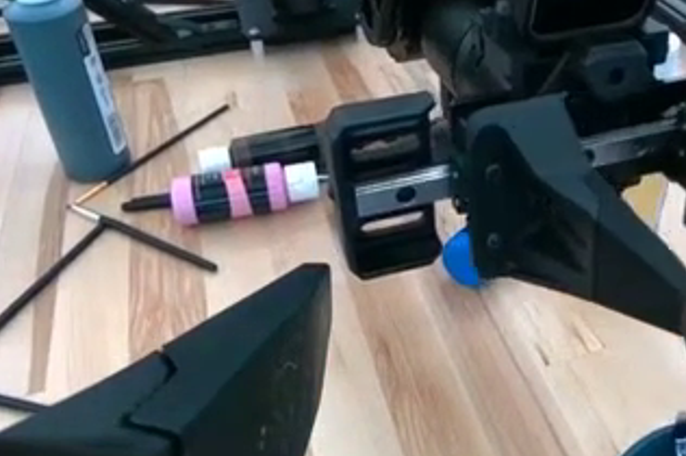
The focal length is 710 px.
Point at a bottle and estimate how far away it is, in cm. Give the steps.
Pixel: (44, 16)
Opposite edges: (30, 81), (97, 56)
Size in pixels = √((97 − 30)² + (81 − 56)²) = 72 px
True size ≈ 4.7 cm
Depth = focal length × true size / size in pixels = 710 × 4.7 / 72 = 46.3 cm
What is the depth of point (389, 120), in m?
0.203
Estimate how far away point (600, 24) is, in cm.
22.9
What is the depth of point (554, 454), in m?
0.358
